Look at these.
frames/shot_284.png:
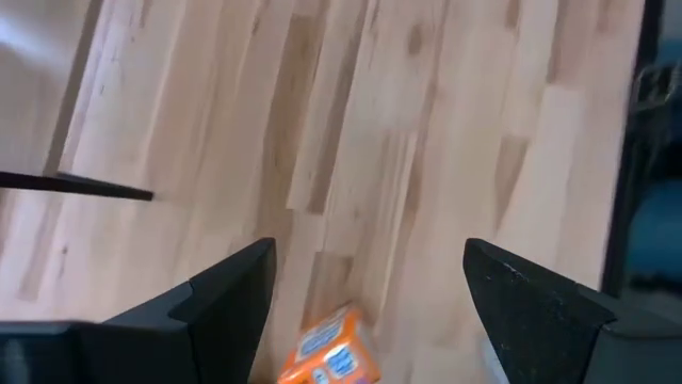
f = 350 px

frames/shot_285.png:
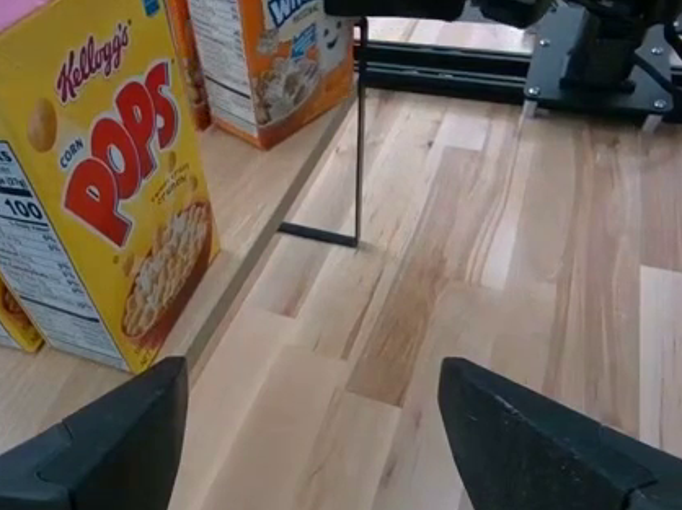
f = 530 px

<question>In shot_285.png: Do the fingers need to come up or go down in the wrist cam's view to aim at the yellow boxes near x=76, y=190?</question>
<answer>Up</answer>
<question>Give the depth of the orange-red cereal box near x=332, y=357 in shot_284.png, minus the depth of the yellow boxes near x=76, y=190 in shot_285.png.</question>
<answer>12.5 centimetres</answer>
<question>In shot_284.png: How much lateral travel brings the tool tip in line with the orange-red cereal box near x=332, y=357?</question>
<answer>1.9 centimetres to the left</answer>
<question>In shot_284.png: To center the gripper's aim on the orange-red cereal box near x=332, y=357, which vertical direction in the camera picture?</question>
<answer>Down</answer>
